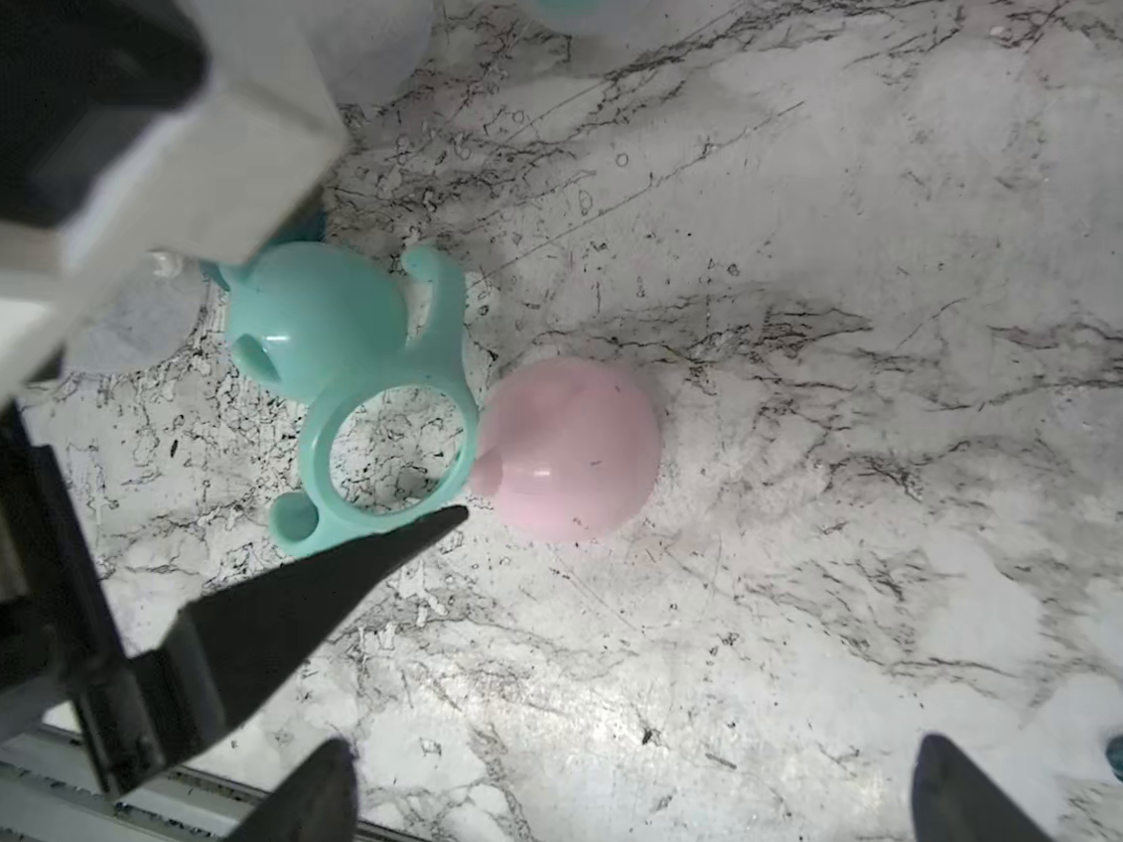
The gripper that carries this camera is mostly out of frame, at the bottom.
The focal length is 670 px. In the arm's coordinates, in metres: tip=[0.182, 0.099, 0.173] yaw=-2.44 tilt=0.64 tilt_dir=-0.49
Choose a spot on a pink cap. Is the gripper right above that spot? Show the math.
Pink cap: pixel (576, 451)
Spot straight below the gripper: (755, 603)
Error right in the image ≈ -0.055 m
Error up in the image ≈ 0.051 m
Image right, in the arm's axes = (cos(yaw), sin(yaw)) = (cos(-2.44), sin(-2.44)) = (-0.764, -0.645)
Image up, in the arm's axes = (-sin(yaw), cos(yaw)) = (0.645, -0.764)
Move = error right * image right + error up * image up = -0.055 * (-0.764, -0.645) + 0.051 * (0.645, -0.764) = (0.075, -0.003) m
Target = tip + move = (0.182, 0.099) + (0.075, -0.003) = (0.257, 0.096) m
Distance to move = sqrt(0.075^2 + (-0.003)^2) = 0.075 m
Lined up (within 0.02 m)? 0.075 >= 0.02, so no
